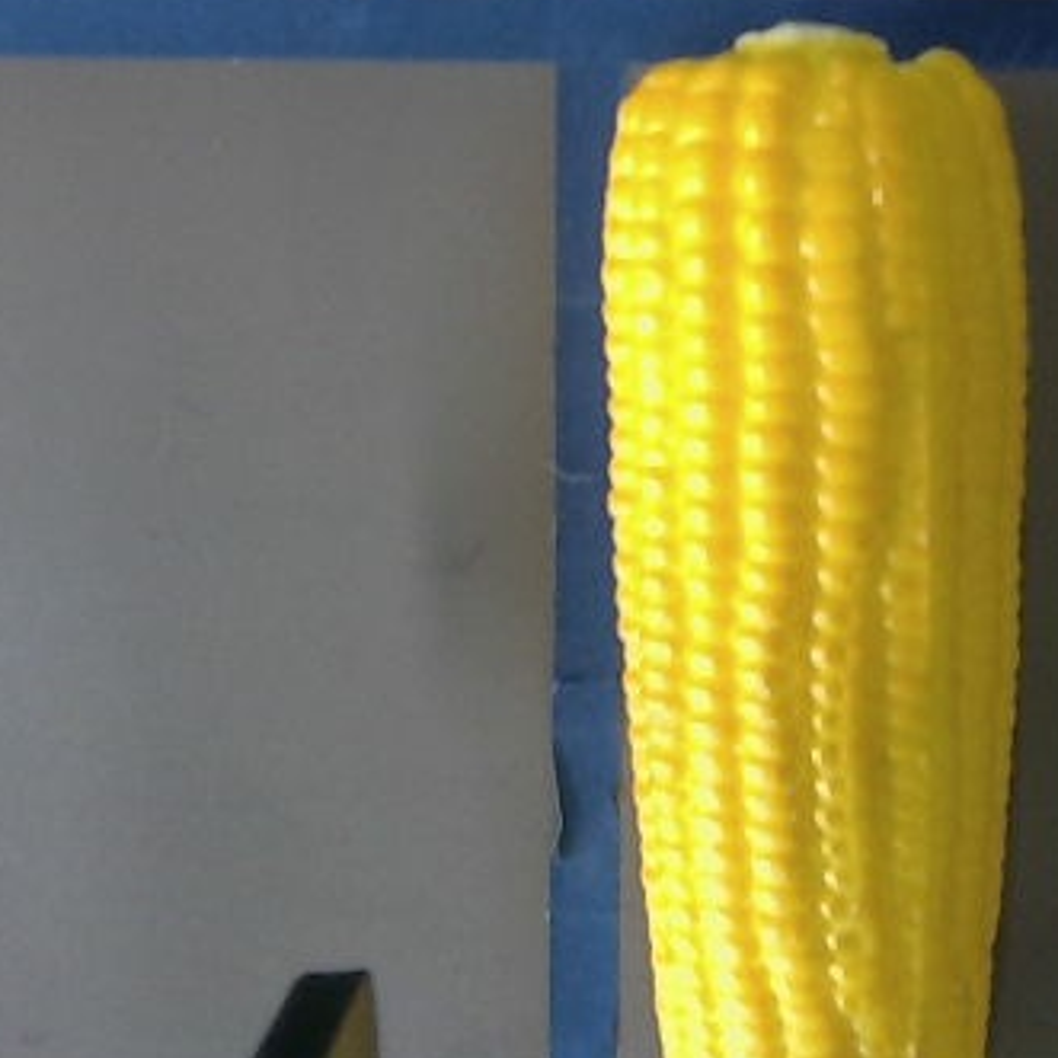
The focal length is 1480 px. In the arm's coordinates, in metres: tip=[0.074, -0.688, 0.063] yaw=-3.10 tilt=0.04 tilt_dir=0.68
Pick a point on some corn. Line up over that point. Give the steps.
Corn: pixel (810, 270)
Where the gripper would land: (810, 937)
Error right in the image ≈ 0.000 m
Error up in the image ≈ 0.078 m
Image right, in the arm's axes = (cos(yaw), sin(yaw)) = (cos(-3.10), sin(-3.10)) = (-0.999, -0.042)
Image up, in the arm's axes = (-sin(yaw), cos(yaw)) = (0.042, -0.999)
Move = error right × image right + error up × image up = 0.000 × (-0.999, -0.042) + 0.078 × (0.042, -0.999) = (0.003, -0.078) m
Goal = tip + move = (0.074, -0.688) + (0.003, -0.078) = (0.077, -0.766) m
Distance to move = √(0.003² + (-0.078)²) = 0.078 m
Lined up to begin with (within 0.02 m)? 0.078 ≥ 0.02, so no
